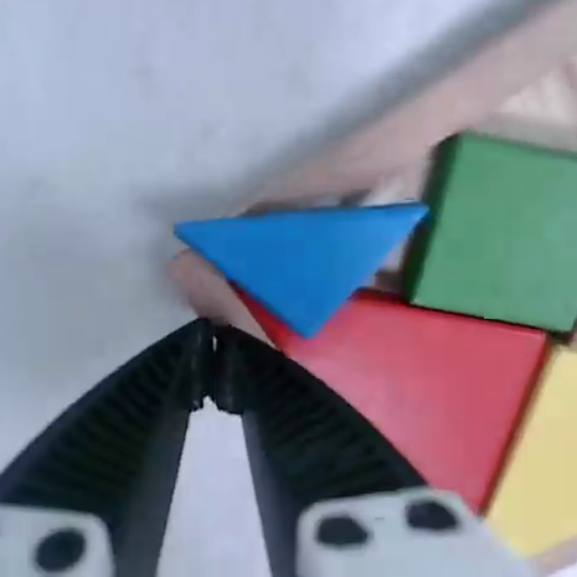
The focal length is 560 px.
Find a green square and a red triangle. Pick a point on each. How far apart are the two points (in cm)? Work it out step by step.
Green square: pixel (509, 248), depth: about 10.9 cm
Red triangle: pixel (442, 381), depth: about 11.9 cm
Offset across the image: about 2.9 cm
Depth offset = 11.9 - 10.9 = 1.0 cm
Straight-line distance = sqrt(offset across the image^2 + depth offset^2) = sqrt(2.9^2 + 1.0^2) = 3.1 cm
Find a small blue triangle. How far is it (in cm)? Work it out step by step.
Location: (302, 261)
Edges: (300, 211), (310, 335)
Size in the image = sqrt((310 - 300)^2 + (335 - 211)^2) = 124 px
Physical size: about 2.5 cm
Distance from the camera = focal length * physical size / size in the image = 560 * 2.5 / 124 = 11.3 cm
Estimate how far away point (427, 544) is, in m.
0.072
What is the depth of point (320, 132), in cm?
11.3
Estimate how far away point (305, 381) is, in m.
0.107
